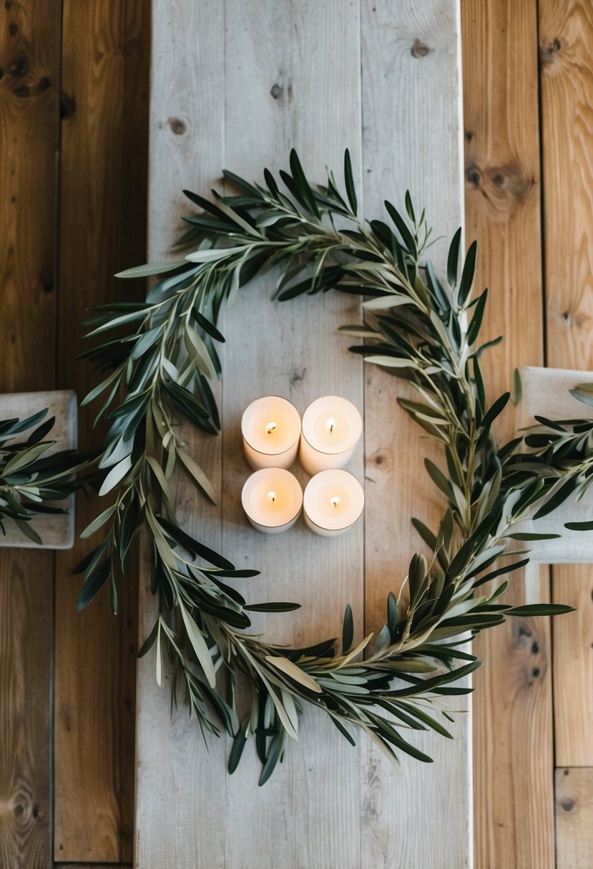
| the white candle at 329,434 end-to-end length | 72 mm. |
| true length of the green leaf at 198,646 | 78 mm. |
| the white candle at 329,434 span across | 50 mm. |
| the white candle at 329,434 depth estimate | 748 mm. |
